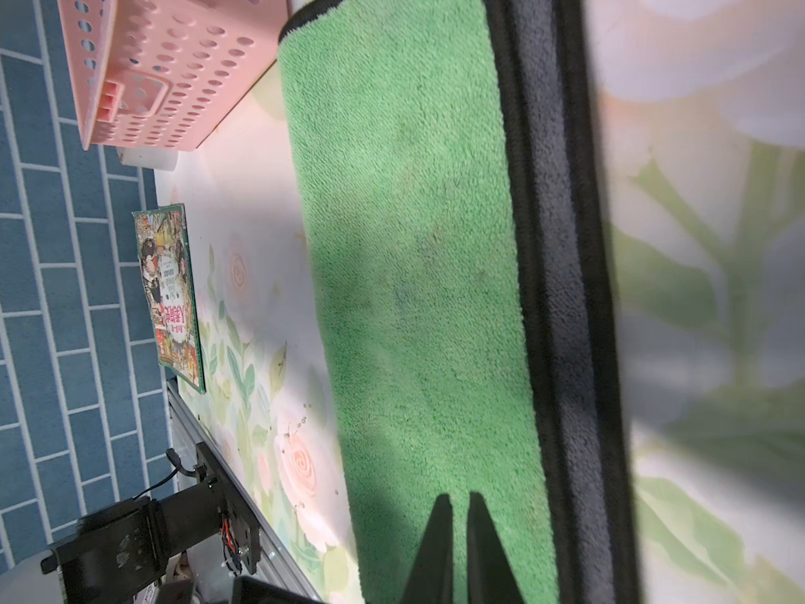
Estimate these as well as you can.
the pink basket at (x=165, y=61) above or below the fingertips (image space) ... above
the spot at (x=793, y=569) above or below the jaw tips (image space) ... below
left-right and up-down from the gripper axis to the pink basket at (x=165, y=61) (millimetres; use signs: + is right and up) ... (-178, +123)
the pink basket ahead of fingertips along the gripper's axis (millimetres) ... 188
